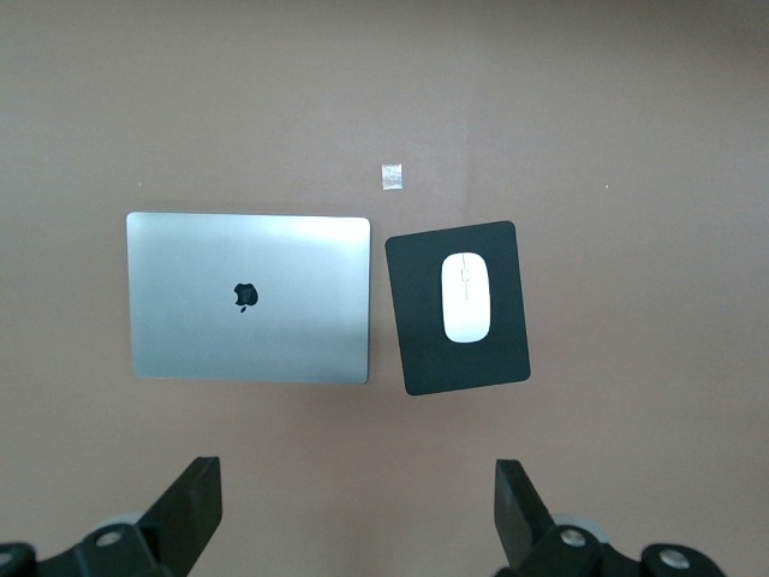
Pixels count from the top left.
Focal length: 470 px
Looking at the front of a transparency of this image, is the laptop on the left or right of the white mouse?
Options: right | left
left
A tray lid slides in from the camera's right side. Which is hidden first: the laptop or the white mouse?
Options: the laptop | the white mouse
the white mouse
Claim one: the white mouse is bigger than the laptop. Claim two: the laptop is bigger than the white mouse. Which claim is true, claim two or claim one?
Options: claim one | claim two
claim two
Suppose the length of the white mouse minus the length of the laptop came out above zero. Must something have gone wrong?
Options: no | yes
yes
